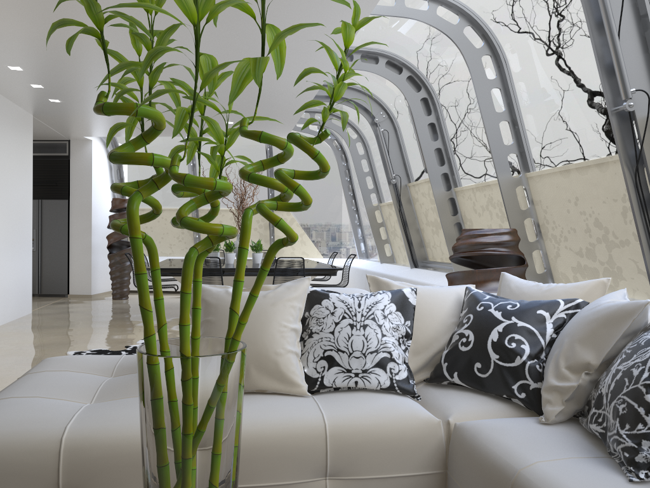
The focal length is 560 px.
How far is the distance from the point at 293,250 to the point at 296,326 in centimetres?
909

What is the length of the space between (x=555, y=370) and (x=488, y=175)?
3938mm

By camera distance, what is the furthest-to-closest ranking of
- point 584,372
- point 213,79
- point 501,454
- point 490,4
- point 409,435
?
point 490,4 → point 409,435 → point 584,372 → point 501,454 → point 213,79

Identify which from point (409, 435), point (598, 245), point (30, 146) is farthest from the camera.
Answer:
point (30, 146)

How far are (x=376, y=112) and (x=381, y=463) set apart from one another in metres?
6.34

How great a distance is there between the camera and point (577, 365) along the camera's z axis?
2.01m

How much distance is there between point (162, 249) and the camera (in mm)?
11730

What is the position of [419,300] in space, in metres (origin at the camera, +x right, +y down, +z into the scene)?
(0.46, 0.28, 2.74)

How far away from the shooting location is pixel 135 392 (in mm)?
2421

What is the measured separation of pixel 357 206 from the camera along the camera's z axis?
440 inches

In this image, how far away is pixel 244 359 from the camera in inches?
41.1

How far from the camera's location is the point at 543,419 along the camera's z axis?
6.55 ft

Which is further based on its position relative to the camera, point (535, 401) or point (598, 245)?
point (598, 245)

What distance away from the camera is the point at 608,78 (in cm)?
343

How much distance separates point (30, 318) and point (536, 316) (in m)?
7.37

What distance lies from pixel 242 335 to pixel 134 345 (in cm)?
388

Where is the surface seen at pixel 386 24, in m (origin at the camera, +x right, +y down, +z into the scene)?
(0.61, -2.16, 5.53)

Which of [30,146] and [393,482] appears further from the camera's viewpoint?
[30,146]

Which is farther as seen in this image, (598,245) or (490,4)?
(490,4)

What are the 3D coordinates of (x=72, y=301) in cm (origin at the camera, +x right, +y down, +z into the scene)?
(-440, 100, 978)

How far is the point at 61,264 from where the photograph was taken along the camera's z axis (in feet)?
34.1

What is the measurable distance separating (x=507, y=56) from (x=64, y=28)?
379 cm

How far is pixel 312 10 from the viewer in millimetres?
4348
